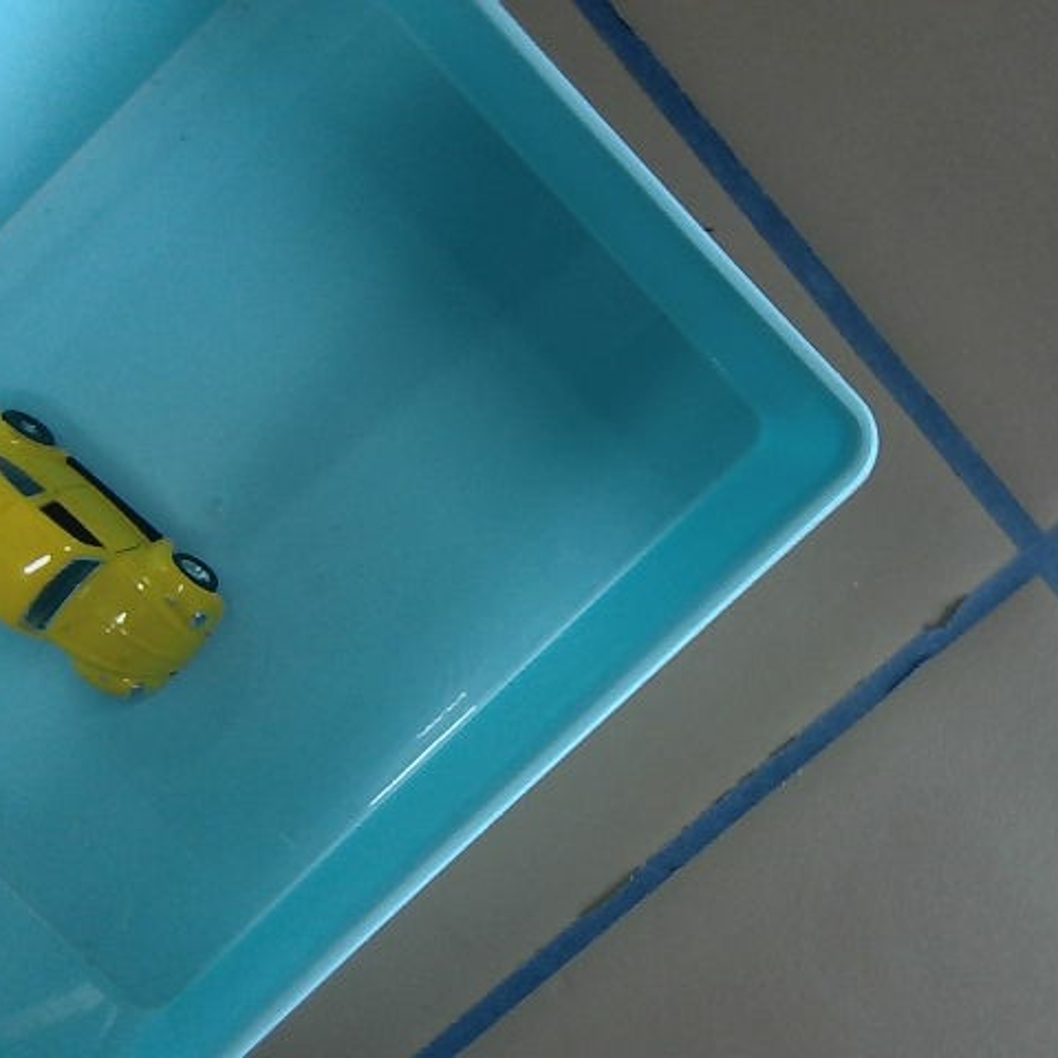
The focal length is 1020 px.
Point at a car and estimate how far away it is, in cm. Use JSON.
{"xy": [45, 545], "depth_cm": 30.3}
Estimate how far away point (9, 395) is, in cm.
33.3
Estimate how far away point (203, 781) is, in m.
0.347
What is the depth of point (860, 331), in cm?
34.2
